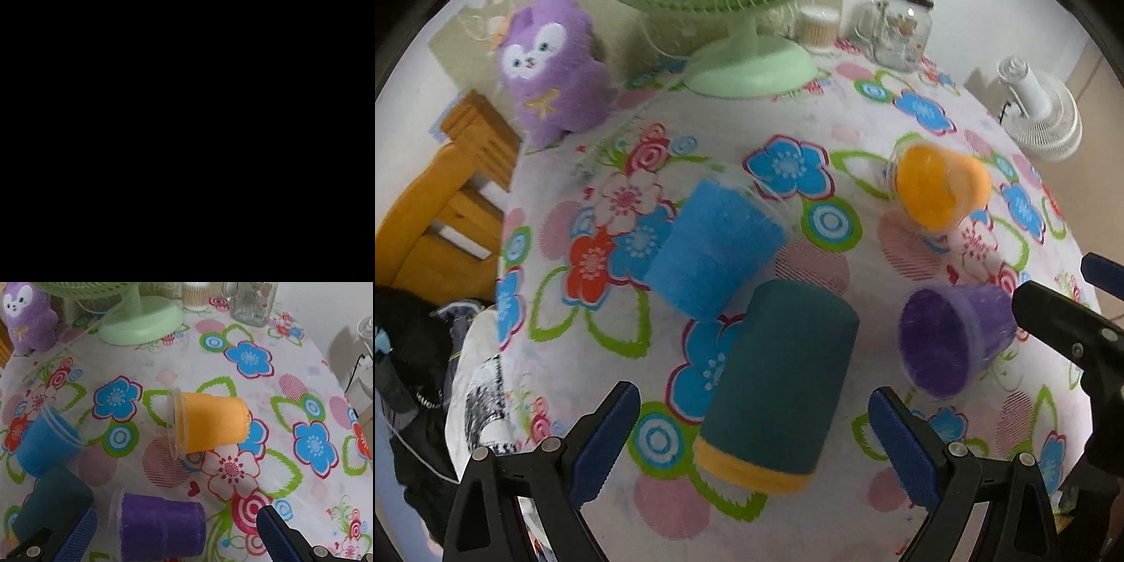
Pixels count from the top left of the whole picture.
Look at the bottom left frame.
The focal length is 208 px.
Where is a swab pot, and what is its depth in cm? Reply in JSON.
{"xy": [194, 292], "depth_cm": 32.3}
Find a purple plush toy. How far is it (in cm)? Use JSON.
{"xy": [26, 314], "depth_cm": 26.6}
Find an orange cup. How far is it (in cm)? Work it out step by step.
Position in the image: (208, 423)
Edges: (204, 393), (214, 449)
Apparent size = sqrt((214 - 204)^2 + (449 - 393)^2) = 57 px
Actual size ≈ 5.7 cm
Distance from the camera = focal length * actual size / apparent size = 208 * 5.7 / 57 = 20.8 cm
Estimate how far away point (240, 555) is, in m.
0.20
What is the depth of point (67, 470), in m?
0.20
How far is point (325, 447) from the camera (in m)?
0.24
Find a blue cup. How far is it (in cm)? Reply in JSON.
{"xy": [47, 442], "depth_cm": 19.9}
